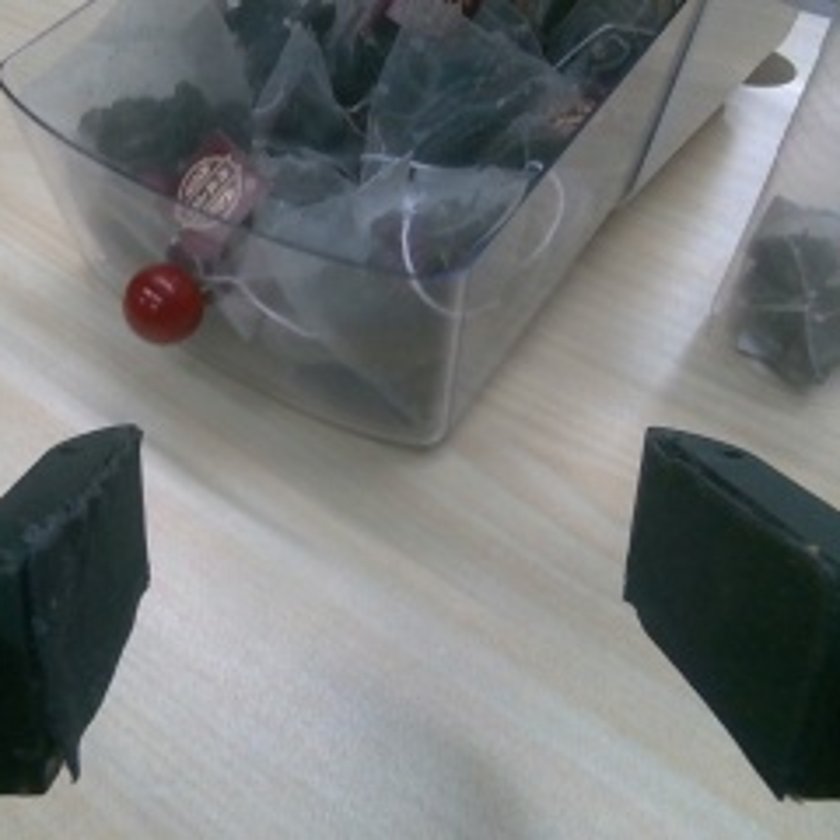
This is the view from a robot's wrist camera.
Prompt: How wide is the small red knob, for grasping purposes (mm)? Roughly is fine.
Response: 17

Prompt: Distance of the small red knob from the lens (mm)? Roughly is fine.
Response: 159

